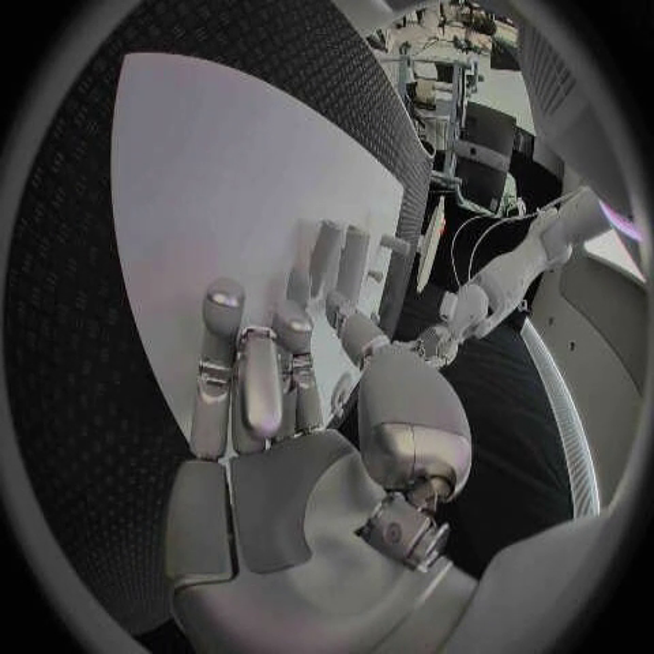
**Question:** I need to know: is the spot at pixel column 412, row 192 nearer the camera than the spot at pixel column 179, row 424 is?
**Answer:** no

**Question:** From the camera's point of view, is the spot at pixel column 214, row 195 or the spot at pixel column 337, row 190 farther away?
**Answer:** the spot at pixel column 337, row 190

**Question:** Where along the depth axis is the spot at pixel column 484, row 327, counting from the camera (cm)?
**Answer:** 33.2 centimetres

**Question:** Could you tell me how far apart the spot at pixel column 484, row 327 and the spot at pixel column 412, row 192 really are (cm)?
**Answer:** 30.4 centimetres

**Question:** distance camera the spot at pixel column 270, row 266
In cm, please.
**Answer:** 11.7 centimetres

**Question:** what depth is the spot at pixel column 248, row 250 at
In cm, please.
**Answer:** 10.0 centimetres

